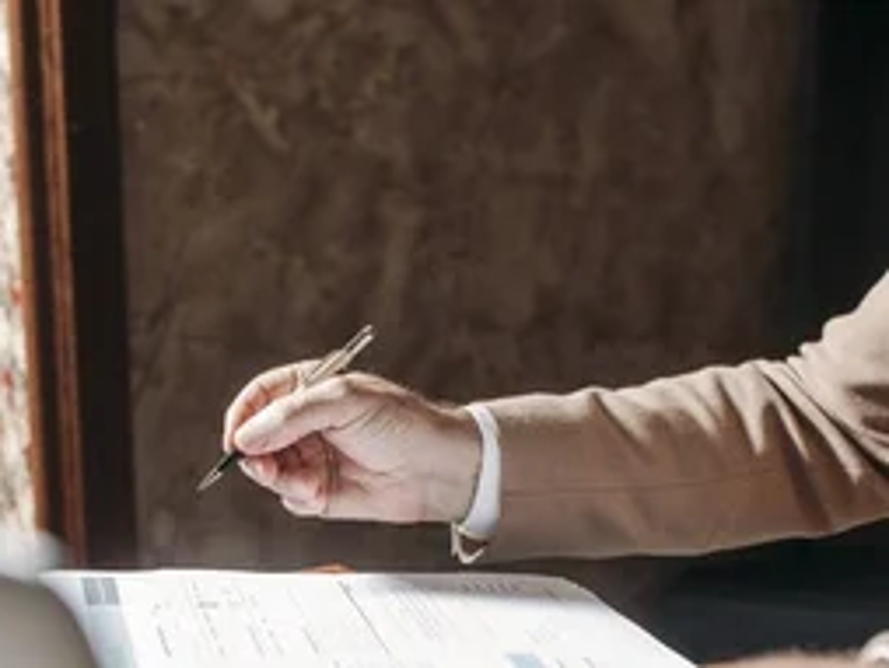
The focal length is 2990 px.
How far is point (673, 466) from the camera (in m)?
1.556
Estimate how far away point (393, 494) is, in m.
1.491
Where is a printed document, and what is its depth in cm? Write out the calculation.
Position in the image: (348, 641)
Edges: (89, 634), (684, 662)
Apparent size = sqrt((684 - 89)**2 + (662 - 634)**2) = 596 px
True size ~ 26.3 cm
Depth = focal length * true size / apparent size = 2990 * 26.3 / 596 = 131.9 cm
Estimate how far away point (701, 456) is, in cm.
157.2
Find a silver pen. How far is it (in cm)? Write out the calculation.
Position in the image: (306, 382)
Edges: (194, 491), (372, 327)
Apparent size = sqrt((372 - 194)**2 + (491 - 327)**2) = 242 px
True size ~ 12.1 cm
Depth = focal length * true size / apparent size = 2990 * 12.1 / 242 = 149.5 cm
